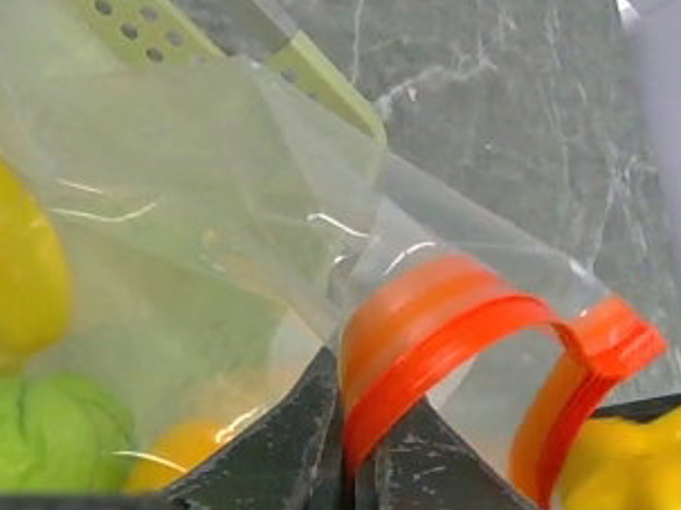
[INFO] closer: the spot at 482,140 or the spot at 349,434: The spot at 349,434
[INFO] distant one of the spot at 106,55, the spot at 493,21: The spot at 493,21
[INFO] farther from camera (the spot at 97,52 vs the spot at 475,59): The spot at 475,59
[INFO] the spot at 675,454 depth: 139mm
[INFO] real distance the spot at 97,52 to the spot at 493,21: 367mm
